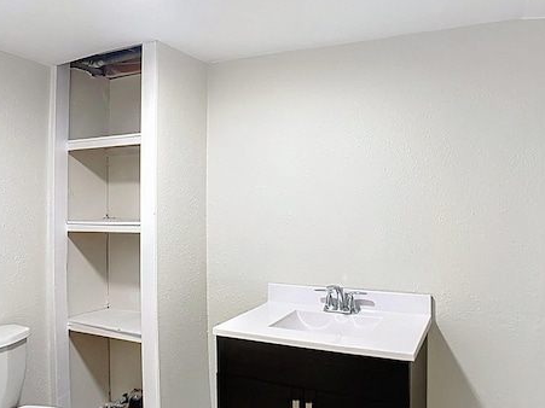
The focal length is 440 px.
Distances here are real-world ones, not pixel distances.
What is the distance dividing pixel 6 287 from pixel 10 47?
122 centimetres

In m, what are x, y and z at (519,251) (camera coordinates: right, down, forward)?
(1.07, 0.21, 1.80)

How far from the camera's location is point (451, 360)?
1932 mm

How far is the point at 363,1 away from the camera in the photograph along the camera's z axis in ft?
5.67

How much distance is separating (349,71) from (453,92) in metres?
0.52

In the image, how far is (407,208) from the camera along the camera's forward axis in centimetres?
202

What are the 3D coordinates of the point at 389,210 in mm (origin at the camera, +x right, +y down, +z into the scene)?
(565, 32, 2061)

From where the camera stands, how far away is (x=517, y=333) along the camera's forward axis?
1.80m

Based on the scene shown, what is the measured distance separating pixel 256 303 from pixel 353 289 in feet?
1.84

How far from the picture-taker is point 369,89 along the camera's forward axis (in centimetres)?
212

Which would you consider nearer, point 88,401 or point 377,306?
point 377,306

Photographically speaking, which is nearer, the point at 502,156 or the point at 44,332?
the point at 502,156

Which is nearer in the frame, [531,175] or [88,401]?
[531,175]

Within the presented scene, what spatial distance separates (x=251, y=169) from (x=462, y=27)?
1.25 metres

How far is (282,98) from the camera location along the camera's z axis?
7.66 feet

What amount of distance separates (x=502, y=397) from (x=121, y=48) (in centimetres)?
248

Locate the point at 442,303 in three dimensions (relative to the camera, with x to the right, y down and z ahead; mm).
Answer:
(784, 458, 1950)

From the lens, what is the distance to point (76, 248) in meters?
2.73

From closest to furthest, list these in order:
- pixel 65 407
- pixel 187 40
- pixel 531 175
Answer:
pixel 531 175 < pixel 187 40 < pixel 65 407

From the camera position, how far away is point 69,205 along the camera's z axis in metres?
2.69

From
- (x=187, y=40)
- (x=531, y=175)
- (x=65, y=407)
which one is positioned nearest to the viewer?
(x=531, y=175)

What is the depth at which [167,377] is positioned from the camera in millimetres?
2248

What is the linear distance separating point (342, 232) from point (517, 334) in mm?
905
